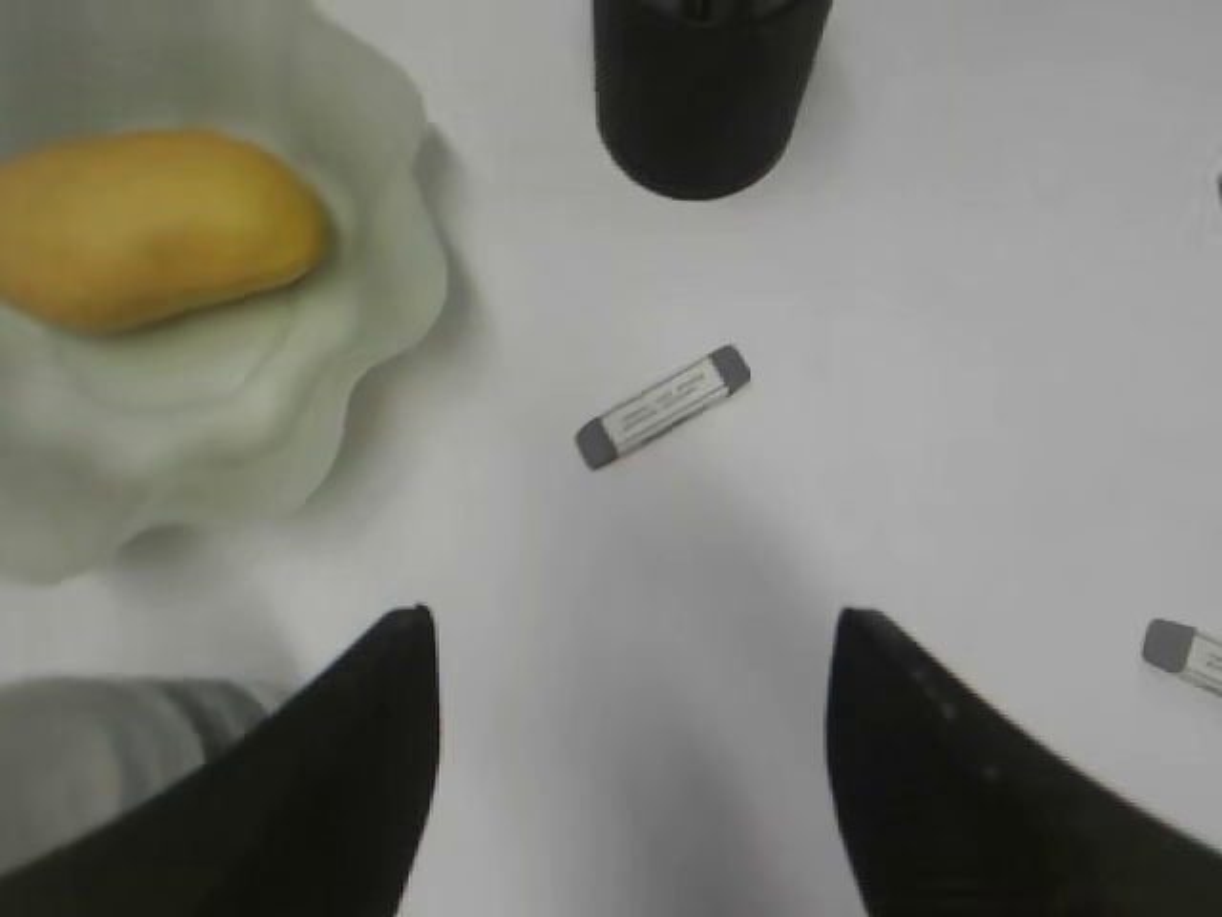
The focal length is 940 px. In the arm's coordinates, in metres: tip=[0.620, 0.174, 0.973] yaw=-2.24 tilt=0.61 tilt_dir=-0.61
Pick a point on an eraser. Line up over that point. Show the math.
Eraser: pixel (715, 377)
Where the gripper would land: (643, 676)
Error right in the picture ~ 0.025 m
Error up in the picture ~ 0.102 m
Picture right, in the arm's axes = (cos(yaw), sin(yaw)) = (cos(-2.24), sin(-2.24)) = (-0.620, -0.784)
Picture up, in the arm's axes = (-sin(yaw), cos(yaw)) = (0.784, -0.620)
Move = error right * picture right + error up * picture up = 0.025 * (-0.620, -0.784) + 0.102 * (0.784, -0.620) = (0.064, -0.083) m
New position = tip + move = (0.620, 0.174) + (0.064, -0.083) = (0.684, 0.091) m
Distance to move = sqrt(0.064**2 + (-0.083)**2) = 0.105 m
Lined up already (within 0.02 m)? 0.105 >= 0.02, so no
